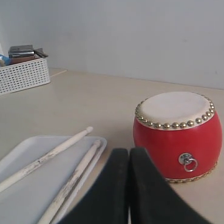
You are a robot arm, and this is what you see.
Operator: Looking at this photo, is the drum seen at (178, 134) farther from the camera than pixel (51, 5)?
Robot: No
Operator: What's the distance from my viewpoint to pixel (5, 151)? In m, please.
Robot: 0.65 metres
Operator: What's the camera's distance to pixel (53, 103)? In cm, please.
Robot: 85 centimetres
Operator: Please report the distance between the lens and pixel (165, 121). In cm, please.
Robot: 42 centimetres
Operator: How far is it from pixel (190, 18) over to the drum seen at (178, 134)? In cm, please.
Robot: 39 centimetres
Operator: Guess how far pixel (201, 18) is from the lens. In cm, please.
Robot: 67 centimetres
